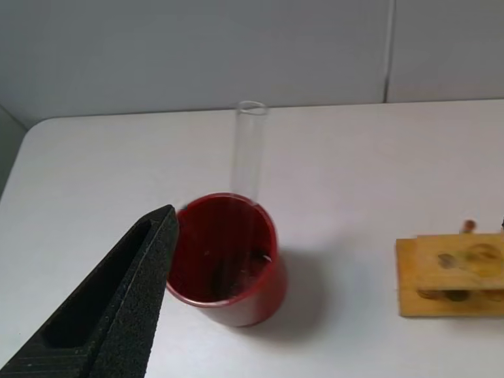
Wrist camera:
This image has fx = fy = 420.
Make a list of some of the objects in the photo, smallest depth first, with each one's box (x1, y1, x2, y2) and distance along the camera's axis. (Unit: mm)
1. red cup: [167, 193, 287, 326], 367 mm
2. clear glass test tube: [230, 101, 269, 202], 444 mm

